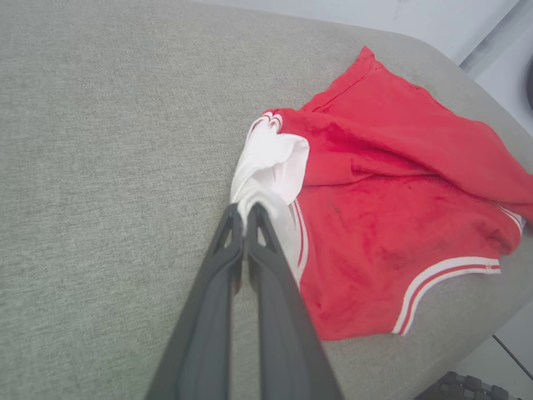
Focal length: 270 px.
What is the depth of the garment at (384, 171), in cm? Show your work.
Real size ≈ 22.4 cm
Opposite edges: (329, 87), (453, 276)
Size in pixels = √((453 − 329)² + (276 − 87)²) = 226 px
Distance from the camera = focal length × real size / size in pixels = 270 × 22.4 / 226 = 26.8 cm
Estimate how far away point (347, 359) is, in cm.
17.2
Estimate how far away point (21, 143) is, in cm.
17.9
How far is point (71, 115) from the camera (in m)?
0.201
